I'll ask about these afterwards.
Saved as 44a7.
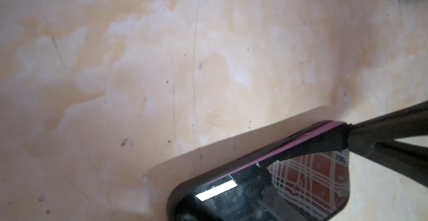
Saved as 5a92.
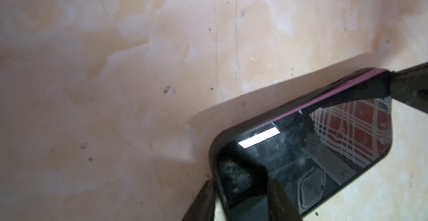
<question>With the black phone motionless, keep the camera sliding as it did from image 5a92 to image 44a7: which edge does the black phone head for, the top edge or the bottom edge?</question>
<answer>The bottom edge</answer>
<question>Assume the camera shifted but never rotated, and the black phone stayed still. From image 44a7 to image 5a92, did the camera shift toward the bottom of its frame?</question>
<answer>Yes</answer>
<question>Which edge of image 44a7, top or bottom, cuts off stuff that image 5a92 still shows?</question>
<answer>Bottom</answer>
